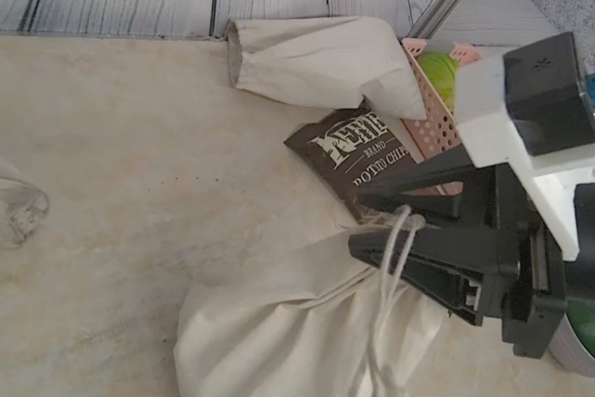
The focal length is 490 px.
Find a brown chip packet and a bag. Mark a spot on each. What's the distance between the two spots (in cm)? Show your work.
Brown chip packet: pixel (351, 148), depth ≈ 62.8 cm
Bag: pixel (312, 62), depth ≈ 64.0 cm
Offset across the image ≈ 11.5 cm
Depth offset = 64.0 − 62.8 = 1.2 cm
Total distance = √(offset across the image² + depth offset²) = √(11.5² + 1.2²) = 11.6 cm
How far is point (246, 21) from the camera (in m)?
0.67
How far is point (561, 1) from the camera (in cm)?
80.1
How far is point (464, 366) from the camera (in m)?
0.56
